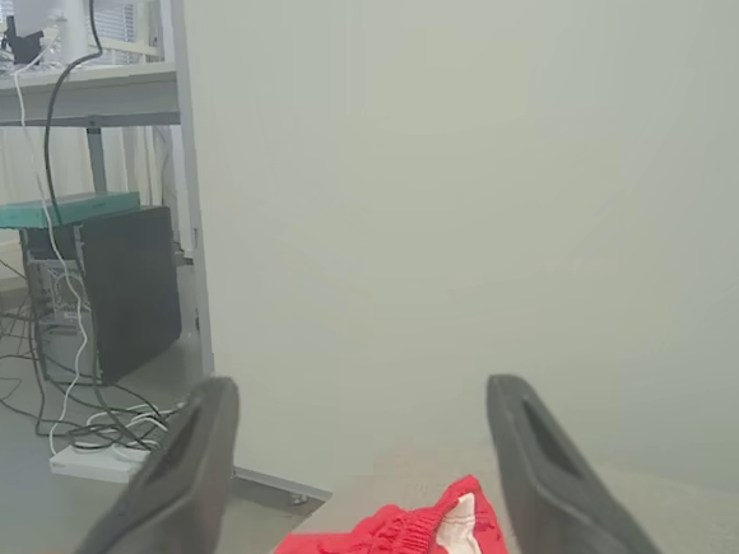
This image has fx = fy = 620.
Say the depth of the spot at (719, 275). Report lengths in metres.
The camera is 0.677 m from the spot at (719, 275).
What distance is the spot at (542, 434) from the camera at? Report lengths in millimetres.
The camera is 89 mm from the spot at (542, 434).
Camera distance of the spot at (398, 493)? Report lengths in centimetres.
47.2 cm or so.
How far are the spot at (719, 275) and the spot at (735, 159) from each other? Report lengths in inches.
That's roughly 4.8 in.
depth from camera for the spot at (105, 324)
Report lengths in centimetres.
Close to 166.6 cm.
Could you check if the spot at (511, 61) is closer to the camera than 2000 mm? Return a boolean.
true
